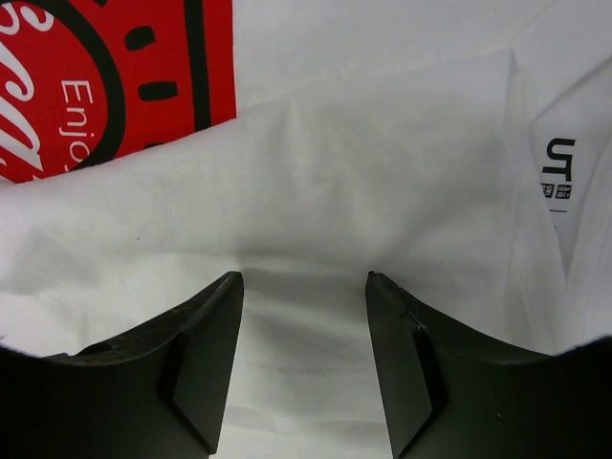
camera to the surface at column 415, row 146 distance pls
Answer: approximately 12.6 centimetres
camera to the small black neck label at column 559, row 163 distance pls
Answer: approximately 12.5 centimetres
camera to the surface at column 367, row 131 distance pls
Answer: approximately 12.8 centimetres
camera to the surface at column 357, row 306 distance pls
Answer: approximately 15.3 centimetres
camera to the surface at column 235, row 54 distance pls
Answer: approximately 13.0 centimetres
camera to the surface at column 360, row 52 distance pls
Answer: approximately 12.5 centimetres
